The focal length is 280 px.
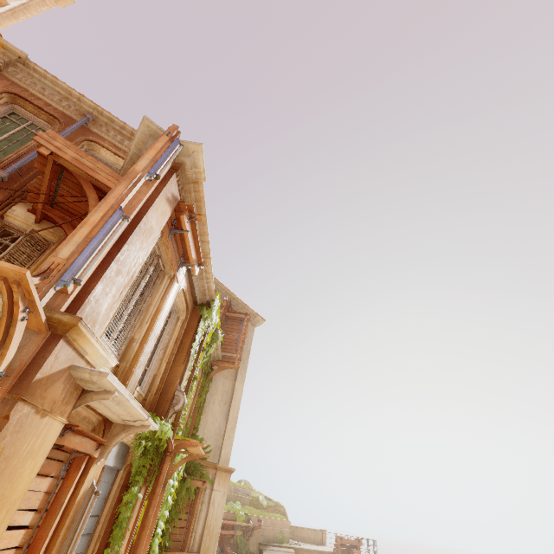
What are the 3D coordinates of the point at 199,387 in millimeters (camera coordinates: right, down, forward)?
(-3649, 5198, 13047)

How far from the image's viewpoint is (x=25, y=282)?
7.99ft

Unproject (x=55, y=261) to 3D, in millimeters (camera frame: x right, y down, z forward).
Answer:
(-2458, -168, 3078)

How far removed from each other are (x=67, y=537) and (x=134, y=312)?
3.96 meters

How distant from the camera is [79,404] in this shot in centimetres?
379

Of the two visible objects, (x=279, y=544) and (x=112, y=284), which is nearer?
(x=112, y=284)

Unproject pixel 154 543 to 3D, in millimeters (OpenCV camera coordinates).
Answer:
(-3810, 8281, 8617)

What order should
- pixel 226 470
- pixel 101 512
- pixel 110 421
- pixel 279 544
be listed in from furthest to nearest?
pixel 279 544 → pixel 226 470 → pixel 101 512 → pixel 110 421

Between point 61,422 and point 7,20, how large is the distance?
2109 cm

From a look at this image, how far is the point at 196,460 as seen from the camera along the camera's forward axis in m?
11.8

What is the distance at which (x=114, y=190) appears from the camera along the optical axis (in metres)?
3.98

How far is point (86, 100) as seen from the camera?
9320 mm

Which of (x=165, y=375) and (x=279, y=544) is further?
(x=279, y=544)

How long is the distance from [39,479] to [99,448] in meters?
0.98

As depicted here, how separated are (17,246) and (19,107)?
5.30 metres

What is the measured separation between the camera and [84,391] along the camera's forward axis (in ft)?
12.7

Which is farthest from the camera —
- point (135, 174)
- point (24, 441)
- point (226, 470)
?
point (226, 470)

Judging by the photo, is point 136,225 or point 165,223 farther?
point 165,223

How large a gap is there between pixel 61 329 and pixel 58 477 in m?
3.08

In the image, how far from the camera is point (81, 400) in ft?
12.5

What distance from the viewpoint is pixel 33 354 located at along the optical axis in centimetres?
305

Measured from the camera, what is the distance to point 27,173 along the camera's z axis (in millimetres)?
7477

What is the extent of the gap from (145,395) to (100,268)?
192 inches
